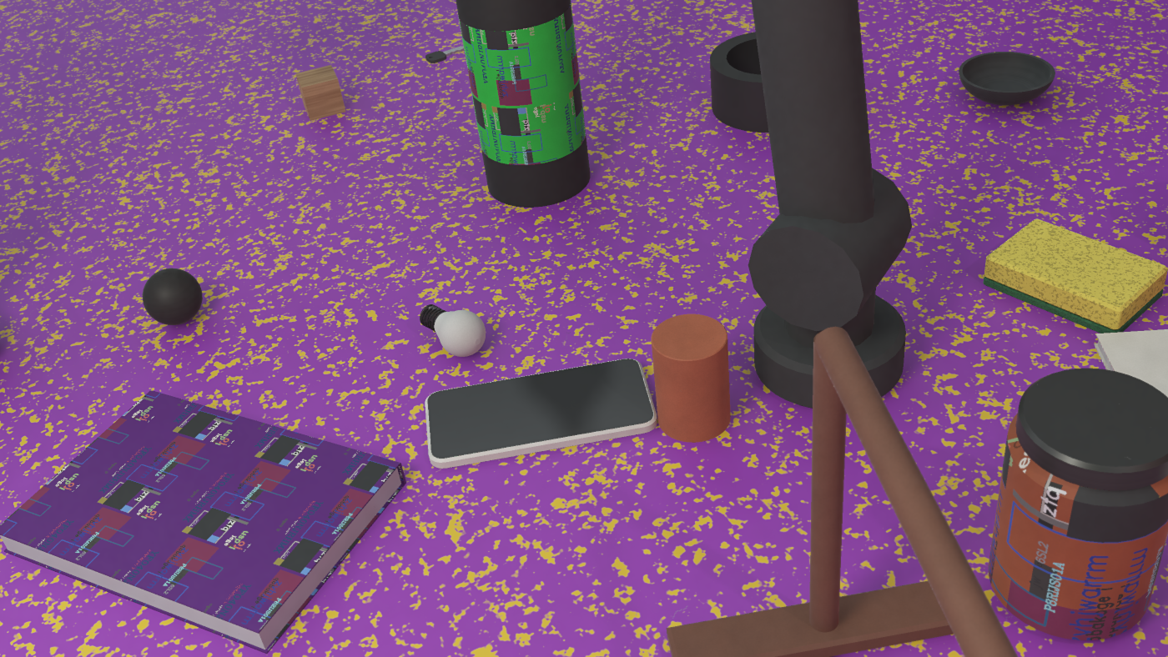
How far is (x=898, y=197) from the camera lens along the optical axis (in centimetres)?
75.0

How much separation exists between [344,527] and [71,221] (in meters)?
0.52

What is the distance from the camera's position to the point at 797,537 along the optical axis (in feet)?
2.28

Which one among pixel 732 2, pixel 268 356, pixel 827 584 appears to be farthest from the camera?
pixel 732 2

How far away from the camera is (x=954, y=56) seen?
1.15m

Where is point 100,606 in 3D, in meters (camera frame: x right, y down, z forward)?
(-0.279, 0.160, 0.706)

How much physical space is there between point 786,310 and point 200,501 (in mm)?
374

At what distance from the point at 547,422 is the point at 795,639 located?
227mm

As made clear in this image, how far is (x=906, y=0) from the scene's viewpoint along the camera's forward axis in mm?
1259

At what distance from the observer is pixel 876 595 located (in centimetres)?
64.1

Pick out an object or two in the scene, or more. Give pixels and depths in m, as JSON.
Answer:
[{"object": "bowl", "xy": [1006, 77], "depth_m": 1.094}, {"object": "jar", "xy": [1082, 504], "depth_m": 0.560}]

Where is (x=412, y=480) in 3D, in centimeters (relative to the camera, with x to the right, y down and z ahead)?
(-10.7, 9.5, 76.4)

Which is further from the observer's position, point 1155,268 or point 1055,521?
point 1155,268

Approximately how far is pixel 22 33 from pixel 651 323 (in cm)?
96.8

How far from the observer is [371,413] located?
2.687 feet

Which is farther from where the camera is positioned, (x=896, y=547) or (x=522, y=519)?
(x=522, y=519)

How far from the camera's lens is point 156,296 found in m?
0.90

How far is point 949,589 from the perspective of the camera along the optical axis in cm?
40.3
